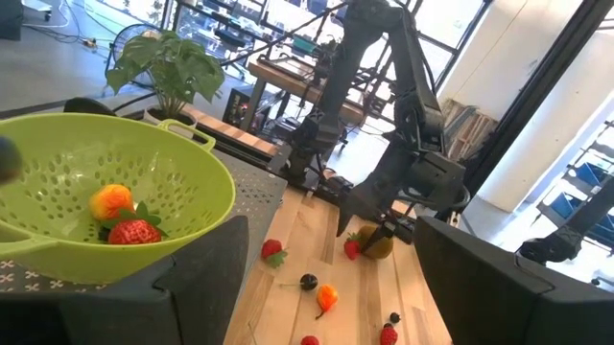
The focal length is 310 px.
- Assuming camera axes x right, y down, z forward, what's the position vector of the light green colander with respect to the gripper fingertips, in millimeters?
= (-183, -37, 130)
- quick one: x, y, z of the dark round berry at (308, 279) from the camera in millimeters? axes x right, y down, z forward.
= (-1, 154, 461)
